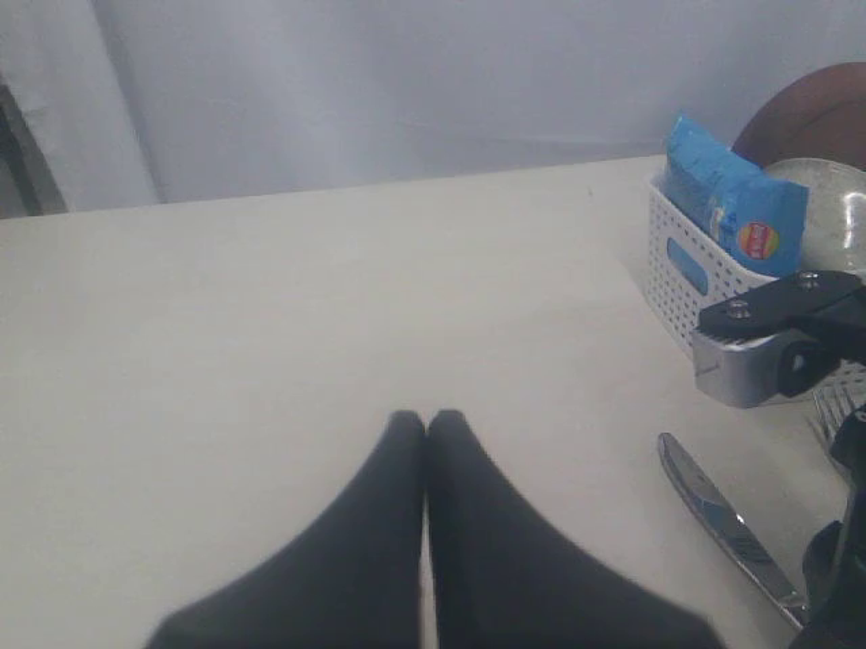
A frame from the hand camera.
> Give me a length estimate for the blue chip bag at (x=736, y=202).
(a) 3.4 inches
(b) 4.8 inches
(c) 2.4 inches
(a) 3.4 inches
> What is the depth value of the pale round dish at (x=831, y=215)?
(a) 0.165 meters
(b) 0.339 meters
(b) 0.339 meters
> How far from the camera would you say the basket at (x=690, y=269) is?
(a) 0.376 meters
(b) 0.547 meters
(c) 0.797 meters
(a) 0.376 meters
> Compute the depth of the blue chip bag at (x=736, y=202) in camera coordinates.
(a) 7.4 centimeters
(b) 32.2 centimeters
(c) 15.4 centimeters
(b) 32.2 centimeters
